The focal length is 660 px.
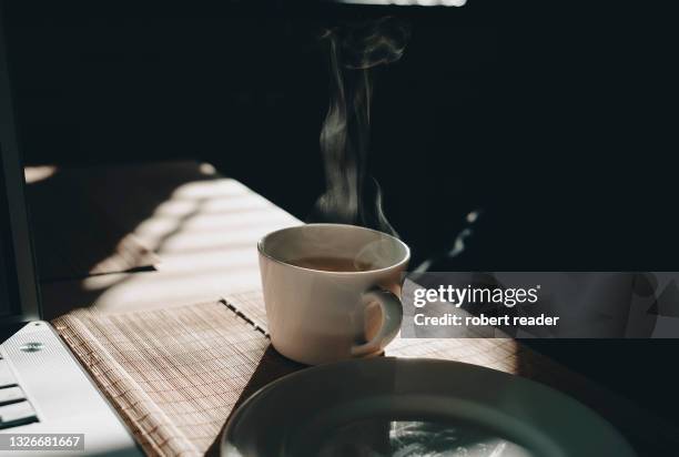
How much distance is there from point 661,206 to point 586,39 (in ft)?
3.38

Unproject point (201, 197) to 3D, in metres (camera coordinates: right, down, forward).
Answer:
(-0.19, -0.04, 0.91)

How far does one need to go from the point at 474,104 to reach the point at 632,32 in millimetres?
1074

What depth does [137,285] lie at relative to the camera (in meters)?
0.61

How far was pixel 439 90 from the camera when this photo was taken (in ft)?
9.21

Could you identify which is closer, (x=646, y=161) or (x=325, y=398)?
(x=325, y=398)

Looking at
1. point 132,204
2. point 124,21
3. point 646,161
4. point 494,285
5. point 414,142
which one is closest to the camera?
point 494,285

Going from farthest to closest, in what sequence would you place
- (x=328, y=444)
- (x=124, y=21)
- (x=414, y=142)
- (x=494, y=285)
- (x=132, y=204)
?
1. (x=414, y=142)
2. (x=124, y=21)
3. (x=132, y=204)
4. (x=494, y=285)
5. (x=328, y=444)

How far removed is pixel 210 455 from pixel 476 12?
2583 mm

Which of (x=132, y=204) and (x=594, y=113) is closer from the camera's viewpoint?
(x=132, y=204)

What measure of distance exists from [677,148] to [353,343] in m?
1.21

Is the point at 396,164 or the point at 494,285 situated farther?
the point at 396,164

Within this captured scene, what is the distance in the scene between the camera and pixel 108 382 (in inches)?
16.7

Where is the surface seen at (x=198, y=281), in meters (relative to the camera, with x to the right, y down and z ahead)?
(-0.13, 0.05, 0.62)

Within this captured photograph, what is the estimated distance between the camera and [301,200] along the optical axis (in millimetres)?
2547

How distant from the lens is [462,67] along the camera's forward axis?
282 cm

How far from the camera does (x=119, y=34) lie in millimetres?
2406

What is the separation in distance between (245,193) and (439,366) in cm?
58

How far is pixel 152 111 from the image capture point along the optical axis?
256cm

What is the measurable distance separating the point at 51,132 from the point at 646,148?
1936mm

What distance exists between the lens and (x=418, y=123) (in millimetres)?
2814

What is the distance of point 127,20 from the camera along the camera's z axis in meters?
2.40

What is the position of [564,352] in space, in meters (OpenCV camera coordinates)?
(0.37, 0.20, 1.10)
